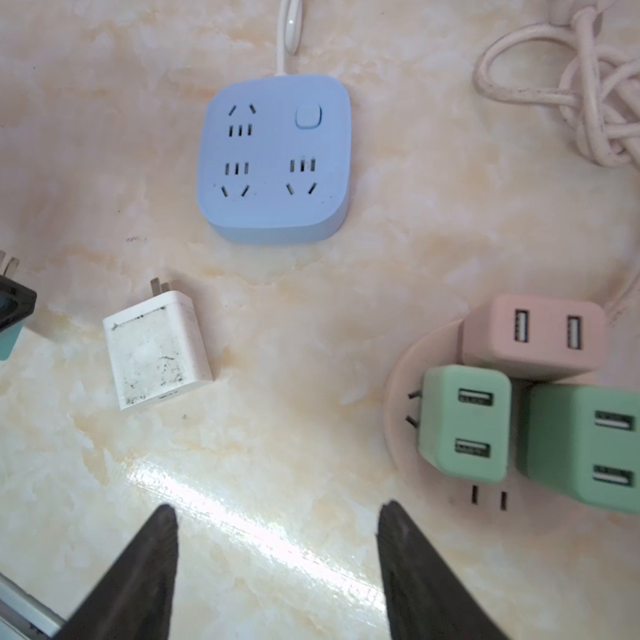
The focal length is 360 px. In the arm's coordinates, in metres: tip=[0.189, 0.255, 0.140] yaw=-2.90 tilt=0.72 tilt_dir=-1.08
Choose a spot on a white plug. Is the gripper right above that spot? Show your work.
White plug: pixel (153, 336)
Where the gripper would land: (320, 461)
Offset right in the image: about -0.097 m
Offset up in the image: about 0.068 m
Image right, in the arm's axes = (cos(yaw), sin(yaw)) = (cos(-2.90), sin(-2.90)) = (-0.971, -0.239)
Image up, in the arm's axes = (-sin(yaw), cos(yaw)) = (0.239, -0.971)
Move = offset right * image right + offset up * image up = -0.097 * (-0.971, -0.239) + 0.068 * (0.239, -0.971) = (0.110, -0.043) m
Goal = tip + move = (0.189, 0.255) + (0.110, -0.043) = (0.299, 0.212) m
Distance to move = sqrt(0.110^2 + (-0.043)^2) = 0.118 m
Lined up (within 0.02 m)? 0.118 >= 0.02, so no
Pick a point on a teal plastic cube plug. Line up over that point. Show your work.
Teal plastic cube plug: pixel (465, 397)
Where the gripper would land: (320, 461)
Offset right in the image: about 0.065 m
Offset up in the image: about 0.034 m
Image right, in the arm's axes = (cos(yaw), sin(yaw)) = (cos(-2.90), sin(-2.90)) = (-0.971, -0.239)
Image up, in the arm's axes = (-sin(yaw), cos(yaw)) = (0.239, -0.971)
Move = offset right * image right + offset up * image up = 0.065 * (-0.971, -0.239) + 0.034 * (0.239, -0.971) = (-0.055, -0.049) m
Goal = tip + move = (0.189, 0.255) + (-0.055, -0.049) = (0.134, 0.206) m
Distance to move = sqrt((-0.055)^2 + (-0.049)^2) = 0.074 m
Lined up before moving (within 0.02 m)? 0.074 >= 0.02, so no
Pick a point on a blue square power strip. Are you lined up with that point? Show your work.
Blue square power strip: pixel (275, 148)
Where the gripper would land: (320, 461)
Offset right in the image: about -0.021 m
Offset up in the image: about 0.177 m
Image right, in the arm's axes = (cos(yaw), sin(yaw)) = (cos(-2.90), sin(-2.90)) = (-0.971, -0.239)
Image up, in the arm's axes = (-sin(yaw), cos(yaw)) = (0.239, -0.971)
Move = offset right * image right + offset up * image up = -0.021 * (-0.971, -0.239) + 0.177 * (0.239, -0.971) = (0.063, -0.167) m
Goal = tip + move = (0.189, 0.255) + (0.063, -0.167) = (0.252, 0.088) m
Distance to move = sqrt(0.063^2 + (-0.167)^2) = 0.178 m
Lined up (within 0.02 m)? 0.178 >= 0.02, so no
